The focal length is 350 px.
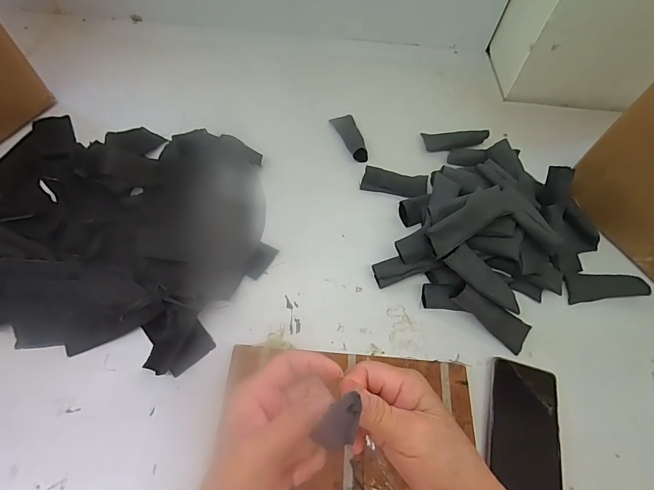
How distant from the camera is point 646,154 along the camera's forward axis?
458mm

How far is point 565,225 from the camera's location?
501 mm

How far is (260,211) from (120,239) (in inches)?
7.16

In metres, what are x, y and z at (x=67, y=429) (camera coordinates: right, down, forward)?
(-0.271, 0.193, 0.369)

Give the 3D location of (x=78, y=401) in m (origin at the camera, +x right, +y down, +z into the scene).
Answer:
(-0.270, 0.169, 0.383)

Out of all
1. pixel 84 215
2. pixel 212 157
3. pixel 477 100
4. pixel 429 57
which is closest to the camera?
pixel 84 215

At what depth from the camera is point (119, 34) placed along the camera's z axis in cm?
75.6

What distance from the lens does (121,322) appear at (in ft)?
1.328

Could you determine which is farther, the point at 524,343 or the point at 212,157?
the point at 212,157

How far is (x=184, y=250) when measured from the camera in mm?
459

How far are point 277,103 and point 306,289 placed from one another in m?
0.381

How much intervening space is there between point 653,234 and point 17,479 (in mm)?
800

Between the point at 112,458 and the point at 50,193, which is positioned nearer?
the point at 112,458

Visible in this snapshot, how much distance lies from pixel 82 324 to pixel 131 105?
407 millimetres

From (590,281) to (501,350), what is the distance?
6.81 inches

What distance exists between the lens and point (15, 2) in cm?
80.5

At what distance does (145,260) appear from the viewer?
432 millimetres

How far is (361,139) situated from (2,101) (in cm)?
54.3

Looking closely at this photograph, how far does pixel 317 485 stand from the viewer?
1.147ft

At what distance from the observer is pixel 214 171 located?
538 millimetres

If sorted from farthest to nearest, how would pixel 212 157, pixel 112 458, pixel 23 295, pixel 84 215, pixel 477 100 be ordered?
pixel 477 100, pixel 212 157, pixel 84 215, pixel 23 295, pixel 112 458

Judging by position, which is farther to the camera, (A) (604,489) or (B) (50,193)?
(B) (50,193)

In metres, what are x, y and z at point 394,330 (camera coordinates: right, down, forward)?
(0.085, 0.108, 0.445)
